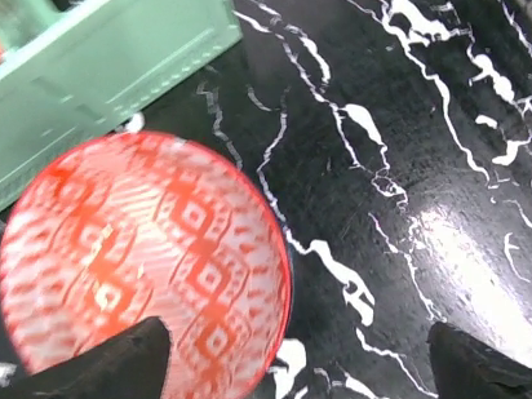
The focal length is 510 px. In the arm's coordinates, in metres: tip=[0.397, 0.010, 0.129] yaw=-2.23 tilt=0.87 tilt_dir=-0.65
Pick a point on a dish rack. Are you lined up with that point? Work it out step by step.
Dish rack: pixel (89, 40)
Where the gripper would land, going straight down: (307, 306)
Gap right in the image ≈ -0.082 m
Gap up in the image ≈ 0.104 m
Image right, in the arm's axes = (cos(yaw), sin(yaw)) = (cos(-2.23), sin(-2.23)) = (-0.612, -0.790)
Image up, in the arm's axes = (-sin(yaw), cos(yaw)) = (0.790, -0.612)
Move = gap right * image right + gap up * image up = -0.082 * (-0.612, -0.790) + 0.104 * (0.790, -0.612) = (0.132, 0.001) m
Goal = tip + move = (0.397, 0.010) + (0.132, 0.001) = (0.529, 0.011) m
Length of the move = sqrt(0.132^2 + 0.001^2) = 0.132 m
Lined up (within 0.02 m)? 0.132 >= 0.02, so no
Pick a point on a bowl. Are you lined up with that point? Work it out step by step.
Bowl: pixel (141, 225)
Where the gripper would land, going straight down: (307, 306)
Gap right in the image ≈ -0.072 m
Gap up in the image ≈ 0.038 m
Image right, in the arm's axes = (cos(yaw), sin(yaw)) = (cos(-2.23), sin(-2.23)) = (-0.612, -0.790)
Image up, in the arm's axes = (-sin(yaw), cos(yaw)) = (0.790, -0.612)
Move = gap right * image right + gap up * image up = -0.072 * (-0.612, -0.790) + 0.038 * (0.790, -0.612) = (0.074, 0.034) m
Goal = tip + move = (0.397, 0.010) + (0.074, 0.034) = (0.471, 0.044) m
Length of the move = sqrt(0.074^2 + 0.034^2) = 0.081 m
Lined up (within 0.02 m)? 0.081 >= 0.02, so no
